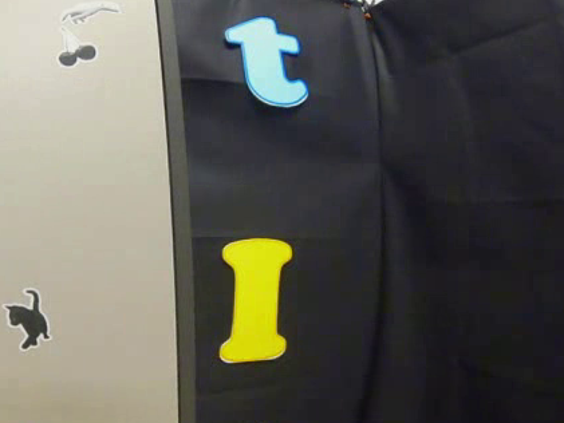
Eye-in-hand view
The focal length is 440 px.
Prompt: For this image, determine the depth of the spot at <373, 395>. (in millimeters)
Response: 1089 mm

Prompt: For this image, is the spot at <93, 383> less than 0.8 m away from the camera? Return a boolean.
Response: true

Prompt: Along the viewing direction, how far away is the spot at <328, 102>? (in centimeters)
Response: 115.2 cm

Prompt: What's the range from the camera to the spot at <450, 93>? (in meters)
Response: 0.992 m

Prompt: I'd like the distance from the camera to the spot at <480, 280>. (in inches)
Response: 34.7 in

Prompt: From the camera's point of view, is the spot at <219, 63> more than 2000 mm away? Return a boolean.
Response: false

